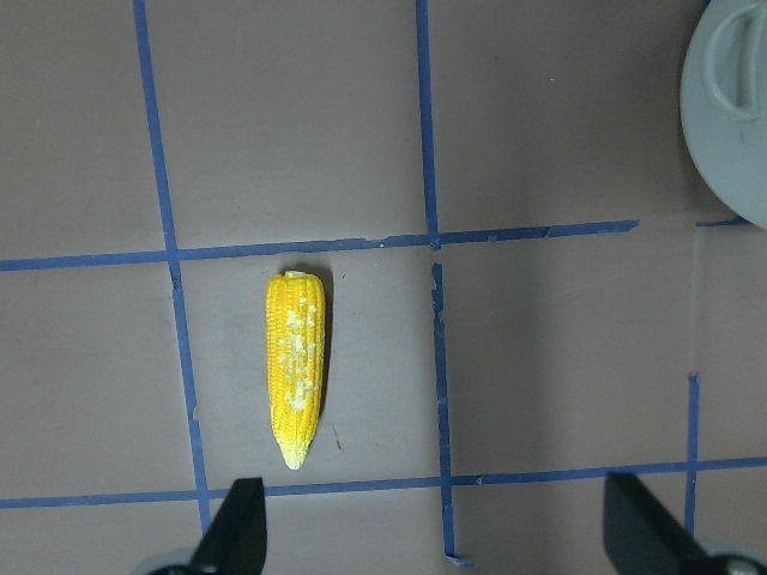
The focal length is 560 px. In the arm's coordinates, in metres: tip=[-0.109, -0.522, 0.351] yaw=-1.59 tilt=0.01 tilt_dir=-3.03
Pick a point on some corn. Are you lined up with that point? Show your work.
Corn: pixel (294, 294)
Going straight down, the gripper lands at: (402, 303)
Error right in the image ~ -0.091 m
Error up in the image ~ 0.017 m
Image right, in the arm's axes = (cos(yaw), sin(yaw)) = (cos(-1.59), sin(-1.59)) = (-0.019, -1.000)
Image up, in the arm's axes = (-sin(yaw), cos(yaw)) = (1.000, -0.019)
Move = error right * image right + error up * image up = -0.091 * (-0.019, -1.000) + 0.017 * (1.000, -0.019) = (0.019, 0.091) m
Goal = tip + move = (-0.109, -0.522) + (0.019, 0.091) = (-0.090, -0.431) m
Distance to move = sqrt(0.019**2 + 0.091**2) = 0.093 m
Lined up (within 0.02 m)? 0.093 >= 0.02, so no
